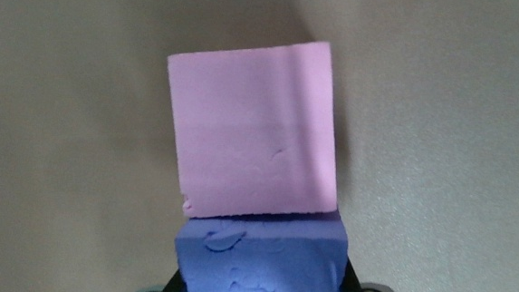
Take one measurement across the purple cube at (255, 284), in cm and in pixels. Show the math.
True span ≈ 5.7 cm
Edges: (185, 287), (341, 281)
Apparent span = √((341 - 185)² + (287 - 281)²) = 156 px
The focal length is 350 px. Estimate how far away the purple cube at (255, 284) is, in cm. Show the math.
Distance from the camera = focal length × true span / apparent span = 350 × 5.7 / 156 = 12.8 cm
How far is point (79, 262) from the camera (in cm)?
20.7
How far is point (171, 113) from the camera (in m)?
0.192
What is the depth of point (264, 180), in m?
0.131
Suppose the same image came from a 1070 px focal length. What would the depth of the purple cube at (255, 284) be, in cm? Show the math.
Distance from the camera = focal length × true span / apparent span = 1070 × 5.7 / 156 = 39.1 cm
